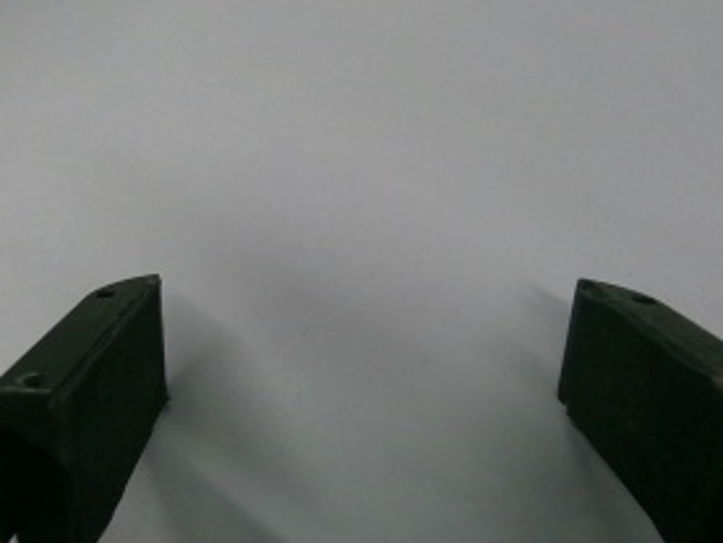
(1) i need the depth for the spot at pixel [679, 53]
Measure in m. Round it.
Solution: 0.16 m
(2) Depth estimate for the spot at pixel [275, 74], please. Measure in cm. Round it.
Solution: 14 cm
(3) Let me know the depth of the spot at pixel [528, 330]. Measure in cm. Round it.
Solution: 11 cm
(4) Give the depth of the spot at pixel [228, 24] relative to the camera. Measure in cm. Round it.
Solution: 15 cm
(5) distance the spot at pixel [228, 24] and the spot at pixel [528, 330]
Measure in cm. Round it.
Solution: 11 cm
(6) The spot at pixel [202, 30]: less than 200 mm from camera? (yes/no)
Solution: yes
